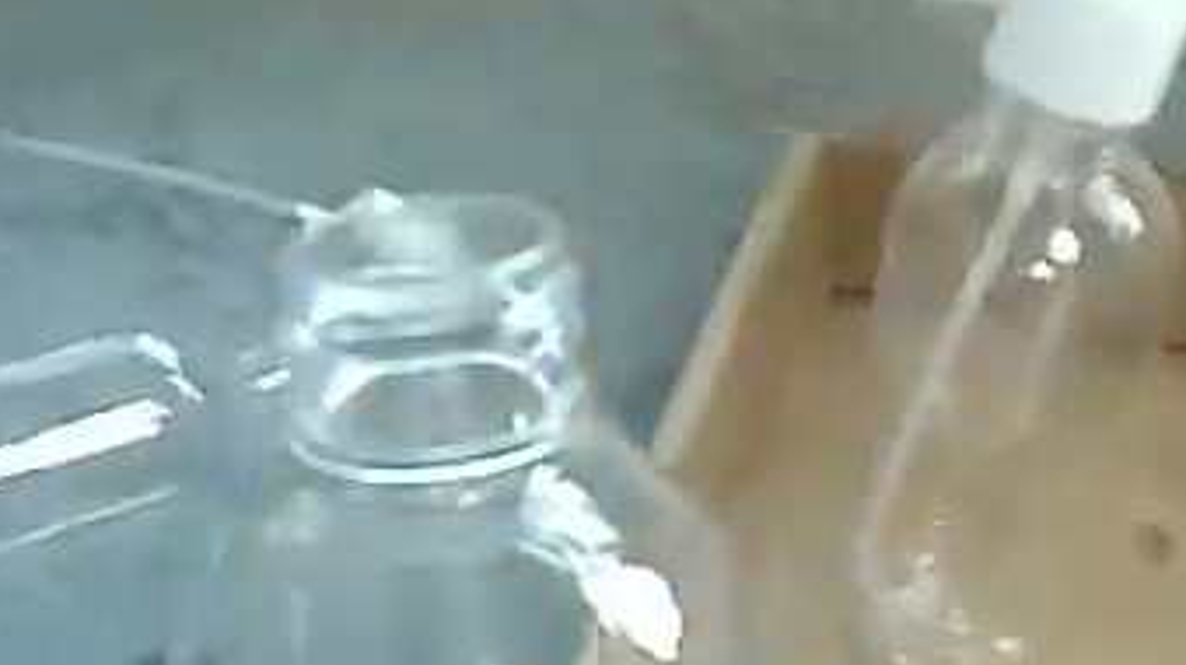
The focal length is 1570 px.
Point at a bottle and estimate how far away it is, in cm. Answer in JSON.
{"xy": [1026, 271], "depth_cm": 22.1}
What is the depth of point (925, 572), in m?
0.287
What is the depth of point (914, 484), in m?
0.261
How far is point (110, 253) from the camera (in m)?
0.372
